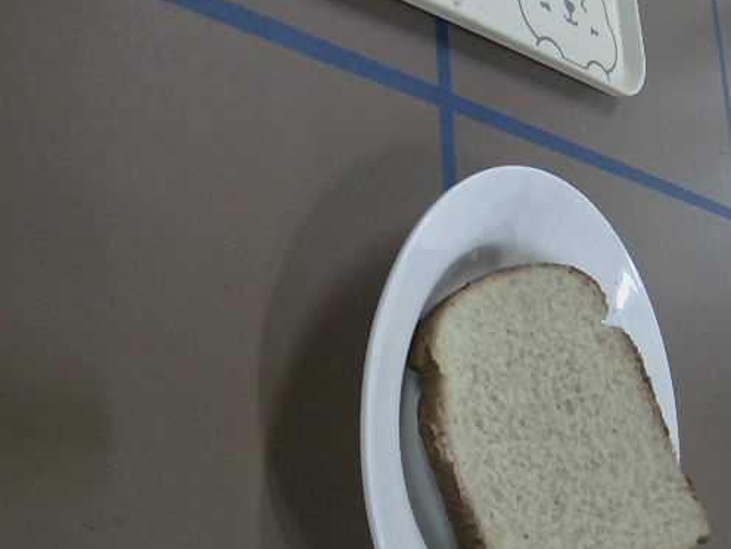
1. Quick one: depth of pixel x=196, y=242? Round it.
22 centimetres
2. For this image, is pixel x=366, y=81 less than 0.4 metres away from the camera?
yes
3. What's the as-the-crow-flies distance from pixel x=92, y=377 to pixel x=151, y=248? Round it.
4 centimetres
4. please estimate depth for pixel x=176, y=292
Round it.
22 centimetres
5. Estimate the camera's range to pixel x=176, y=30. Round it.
23 centimetres
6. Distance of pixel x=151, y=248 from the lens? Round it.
21 centimetres
